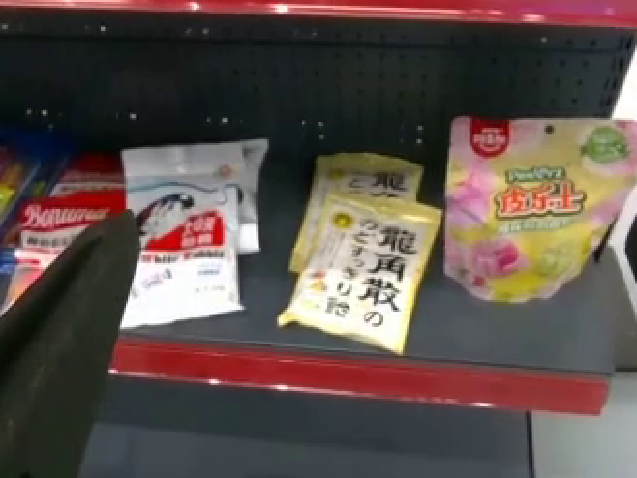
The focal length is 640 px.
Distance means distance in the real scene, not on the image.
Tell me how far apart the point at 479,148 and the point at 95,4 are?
336 mm

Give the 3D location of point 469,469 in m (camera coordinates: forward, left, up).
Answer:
(0.969, -0.236, -0.357)

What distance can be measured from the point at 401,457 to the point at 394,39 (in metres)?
0.63

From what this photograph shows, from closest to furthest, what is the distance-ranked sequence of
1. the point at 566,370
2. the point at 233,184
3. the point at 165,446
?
the point at 566,370, the point at 233,184, the point at 165,446

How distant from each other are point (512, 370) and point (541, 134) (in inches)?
8.93

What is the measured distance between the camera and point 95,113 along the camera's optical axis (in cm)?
82.7

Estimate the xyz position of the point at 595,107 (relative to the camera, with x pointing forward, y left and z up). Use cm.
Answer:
(71.4, -31.3, 14.7)

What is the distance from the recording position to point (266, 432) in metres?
1.02

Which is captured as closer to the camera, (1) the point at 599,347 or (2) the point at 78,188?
(1) the point at 599,347

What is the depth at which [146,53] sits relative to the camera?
0.75 m

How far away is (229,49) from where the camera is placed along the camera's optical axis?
733mm

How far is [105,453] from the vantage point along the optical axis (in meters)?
1.01

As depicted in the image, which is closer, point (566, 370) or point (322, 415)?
point (566, 370)

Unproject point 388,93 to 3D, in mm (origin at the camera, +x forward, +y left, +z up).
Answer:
(748, -84, 168)

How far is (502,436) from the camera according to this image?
39.24 inches

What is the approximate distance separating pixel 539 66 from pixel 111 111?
0.52 metres

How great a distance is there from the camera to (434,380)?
0.62 meters

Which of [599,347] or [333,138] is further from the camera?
[333,138]

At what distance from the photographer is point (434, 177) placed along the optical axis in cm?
77.9

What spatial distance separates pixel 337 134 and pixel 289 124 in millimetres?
61

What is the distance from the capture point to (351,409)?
40.67 inches

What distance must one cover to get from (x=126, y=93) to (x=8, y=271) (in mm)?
253

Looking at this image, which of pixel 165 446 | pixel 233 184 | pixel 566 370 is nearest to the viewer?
pixel 566 370
